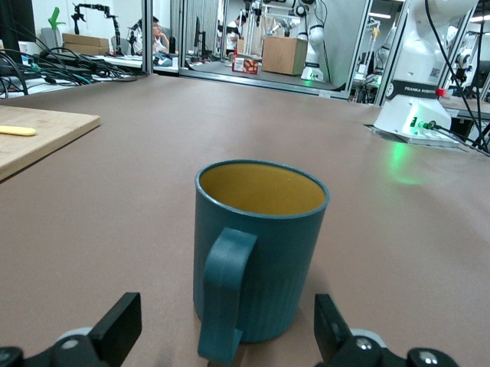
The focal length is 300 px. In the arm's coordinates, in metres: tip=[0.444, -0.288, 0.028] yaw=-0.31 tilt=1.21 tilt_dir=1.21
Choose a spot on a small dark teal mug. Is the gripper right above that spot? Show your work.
Small dark teal mug: pixel (233, 305)
Going straight down, the gripper lands at: (228, 298)
Gap right in the picture ≈ 0.002 m
Gap up in the picture ≈ -0.022 m
Picture right, in the arm's axes = (cos(yaw), sin(yaw)) = (cos(-0.31), sin(-0.31)) = (0.952, -0.305)
Picture up, in the arm's axes = (-sin(yaw), cos(yaw)) = (0.305, 0.952)
Move = gap right × picture right + gap up × picture up = 0.002 × (0.952, -0.305) + (-0.022) × (0.305, 0.952) = (-0.005, -0.022) m
Target = tip + move = (0.444, -0.288) + (-0.005, -0.022) = (0.439, -0.310) m
Length of the move = √((-0.005)² + (-0.022)²) = 0.023 m
Lined up (within 0.02 m)? 0.023 ≥ 0.02, so no
